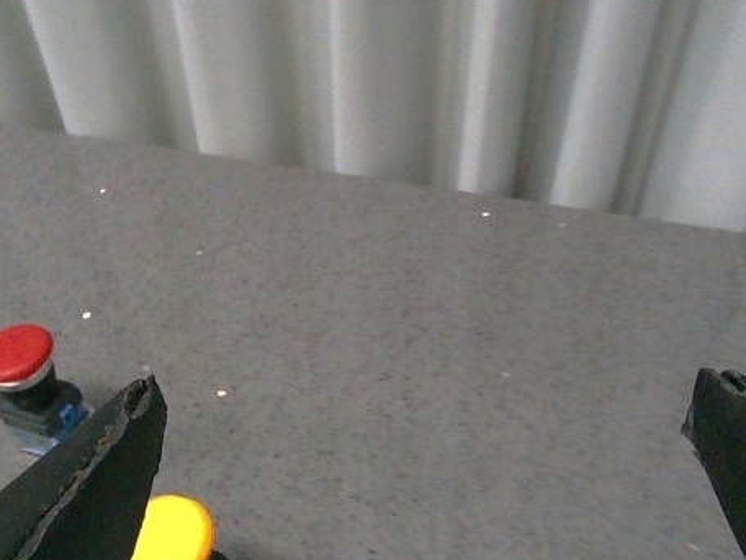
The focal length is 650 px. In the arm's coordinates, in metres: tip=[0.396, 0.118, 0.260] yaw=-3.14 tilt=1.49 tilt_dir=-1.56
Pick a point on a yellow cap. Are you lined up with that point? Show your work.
Yellow cap: pixel (177, 536)
Where the gripper would land if lowered straight down: below the image
Offset right in the image ≈ -0.082 m
Offset up in the image ≈ 0.071 m
Image right, in the arm's axes = (cos(yaw), sin(yaw)) = (cos(-3.14), sin(-3.14)) = (-1.000, -0.002)
Image up, in the arm's axes = (-sin(yaw), cos(yaw)) = (0.002, -1.000)
Move = offset right × image right + offset up × image up = -0.082 × (-1.000, -0.002) + 0.071 × (0.002, -1.000) = (0.082, -0.071) m
Goal = tip + move = (0.396, 0.118) + (0.082, -0.071) = (0.478, 0.047) m
Distance to move = √(0.082² + (-0.071)²) = 0.108 m
Lined up (within 0.02 m)? 0.108 ≥ 0.02, so no
